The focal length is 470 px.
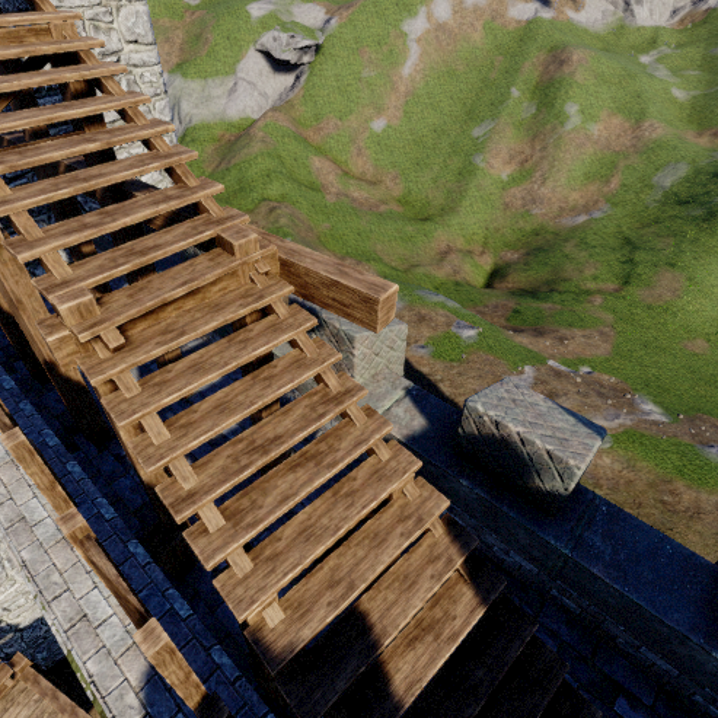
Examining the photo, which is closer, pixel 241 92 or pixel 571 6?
pixel 241 92

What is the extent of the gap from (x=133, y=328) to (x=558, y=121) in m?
56.4

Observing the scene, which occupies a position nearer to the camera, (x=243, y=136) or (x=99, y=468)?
(x=99, y=468)

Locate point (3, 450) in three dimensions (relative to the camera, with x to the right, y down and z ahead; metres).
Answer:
(-4.52, 1.16, 5.84)

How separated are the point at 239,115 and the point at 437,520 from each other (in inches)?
2198

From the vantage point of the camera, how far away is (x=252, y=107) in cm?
5099

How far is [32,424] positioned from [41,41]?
4523 mm

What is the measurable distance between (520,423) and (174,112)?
57.2 m

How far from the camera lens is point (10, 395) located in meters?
6.53

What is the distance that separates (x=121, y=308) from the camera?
3469 millimetres

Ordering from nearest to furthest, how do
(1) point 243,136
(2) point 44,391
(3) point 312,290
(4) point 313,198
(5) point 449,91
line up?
1. (3) point 312,290
2. (2) point 44,391
3. (4) point 313,198
4. (1) point 243,136
5. (5) point 449,91

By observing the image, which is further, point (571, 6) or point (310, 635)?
point (571, 6)

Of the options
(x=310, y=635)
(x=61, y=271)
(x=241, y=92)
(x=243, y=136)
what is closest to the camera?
(x=310, y=635)

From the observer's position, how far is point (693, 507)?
19.4 m

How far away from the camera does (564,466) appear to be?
15.8ft

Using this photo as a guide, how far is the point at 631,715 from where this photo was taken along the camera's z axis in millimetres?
4913

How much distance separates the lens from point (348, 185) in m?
47.4

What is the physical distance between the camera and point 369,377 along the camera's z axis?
22.7ft

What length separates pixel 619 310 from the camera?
3479 centimetres

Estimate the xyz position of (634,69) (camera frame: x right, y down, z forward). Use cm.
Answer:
(3077, -3250, 5228)

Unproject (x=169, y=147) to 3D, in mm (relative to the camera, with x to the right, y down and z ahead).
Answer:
(-1803, -2010, 4345)

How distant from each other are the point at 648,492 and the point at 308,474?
21.2 meters

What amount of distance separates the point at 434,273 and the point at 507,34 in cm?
3705
